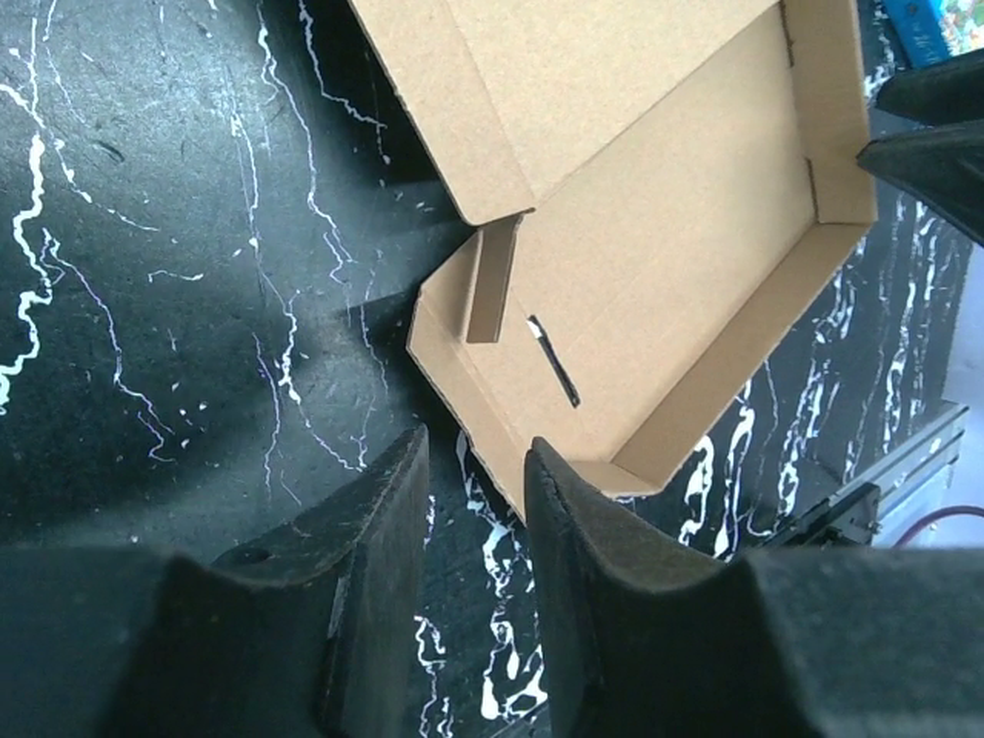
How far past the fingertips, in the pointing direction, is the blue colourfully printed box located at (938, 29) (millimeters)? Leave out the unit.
282

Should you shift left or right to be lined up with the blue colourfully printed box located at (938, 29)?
right

